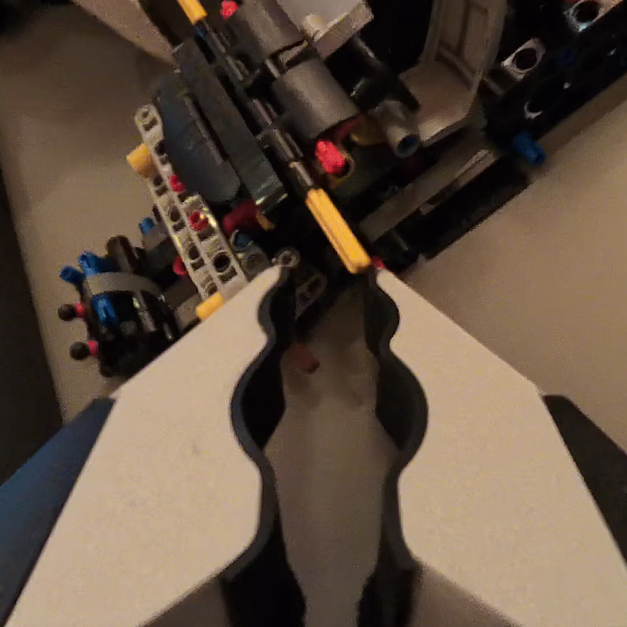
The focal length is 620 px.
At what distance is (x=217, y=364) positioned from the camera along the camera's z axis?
10.2cm

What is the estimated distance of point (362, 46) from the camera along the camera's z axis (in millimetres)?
151

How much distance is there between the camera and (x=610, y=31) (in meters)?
0.142

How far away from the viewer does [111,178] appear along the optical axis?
0.811 feet

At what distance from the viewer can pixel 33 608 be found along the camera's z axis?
0.066 m

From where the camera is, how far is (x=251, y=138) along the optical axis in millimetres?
153

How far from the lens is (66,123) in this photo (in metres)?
0.278
